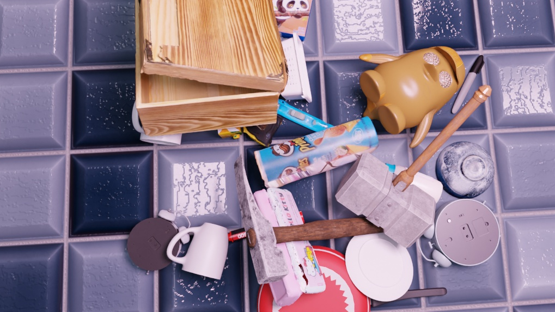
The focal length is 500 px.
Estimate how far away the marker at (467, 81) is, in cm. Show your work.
Edges: (482, 55), (452, 113)
Actual size parallel to the image plane ≈ 13.3 cm
Size in the image = √((482 - 452)² + (113 - 55)²) = 65 px
Distance = focal length · actual size / size in the image = 500 · 13.3 / 65 = 102.3 cm
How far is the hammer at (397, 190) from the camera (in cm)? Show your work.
Edges: (488, 85), (385, 233)
Actual size parallel to the image plane ≈ 30.7 cm
Size in the image = √((488 - 385)² + (233 - 85)²) = 180 px
Distance = focal length · actual size / size in the image = 500 · 30.7 / 180 = 85.3 cm
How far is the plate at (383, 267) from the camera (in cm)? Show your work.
Edges: (380, 232), (380, 301)
Actual size parallel to the image plane ≈ 12.7 cm
Size in the image = 301 - 232 = 69 px
Distance = focal length · actual size / size in the image = 500 · 12.7 / 69 = 92.0 cm
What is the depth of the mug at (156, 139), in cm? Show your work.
Edges: (131, 112), (180, 144)
Actual size parallel to the image plane ≈ 10.8 cm
Size in the image = √((180 - 131)² + (144 - 112)²) = 59 px
Distance = focal length · actual size / size in the image = 500 · 10.8 / 59 = 91.5 cm
